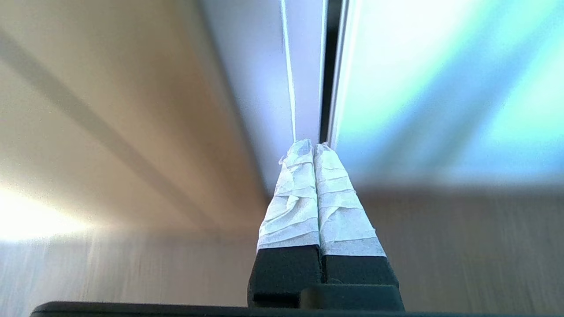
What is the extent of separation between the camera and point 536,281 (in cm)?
74.6

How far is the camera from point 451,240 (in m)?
0.807

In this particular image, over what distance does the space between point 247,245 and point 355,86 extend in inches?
21.52

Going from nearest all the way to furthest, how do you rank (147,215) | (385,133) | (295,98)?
(295,98)
(385,133)
(147,215)

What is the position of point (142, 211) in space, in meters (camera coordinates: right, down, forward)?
(-0.361, 0.129, 0.740)

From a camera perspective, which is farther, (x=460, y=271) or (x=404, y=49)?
(x=460, y=271)

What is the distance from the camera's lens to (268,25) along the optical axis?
1.252 feet

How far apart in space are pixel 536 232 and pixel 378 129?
584 millimetres

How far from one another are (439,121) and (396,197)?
0.331m

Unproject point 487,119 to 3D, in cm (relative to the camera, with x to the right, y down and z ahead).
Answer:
(42.8, -9.0, 59.5)

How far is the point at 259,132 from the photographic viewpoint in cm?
61.6

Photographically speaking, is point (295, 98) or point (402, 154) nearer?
point (295, 98)

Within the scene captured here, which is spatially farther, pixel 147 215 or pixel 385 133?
pixel 147 215

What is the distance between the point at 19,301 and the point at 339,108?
1.018 meters

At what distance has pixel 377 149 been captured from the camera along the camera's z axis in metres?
0.729

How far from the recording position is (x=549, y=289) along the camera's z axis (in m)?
0.737

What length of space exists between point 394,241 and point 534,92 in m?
0.483

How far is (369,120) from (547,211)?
2.151ft

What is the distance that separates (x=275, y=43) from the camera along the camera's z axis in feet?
1.340

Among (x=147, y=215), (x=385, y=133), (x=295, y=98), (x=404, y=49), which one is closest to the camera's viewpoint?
(x=404, y=49)

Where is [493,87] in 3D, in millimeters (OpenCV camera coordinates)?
(378, -134, 512)

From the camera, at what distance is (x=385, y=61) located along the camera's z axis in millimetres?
465

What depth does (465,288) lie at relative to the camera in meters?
0.750
